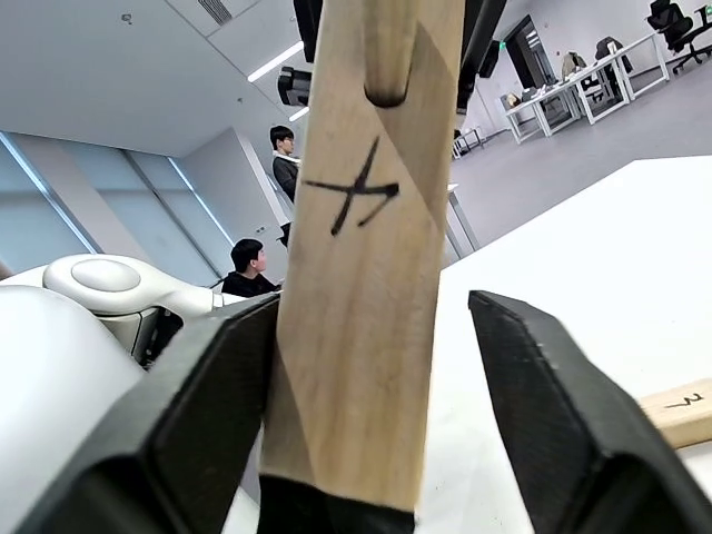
### Which would the camera see as farther away: pixel 77,401 or pixel 504,316?
pixel 77,401

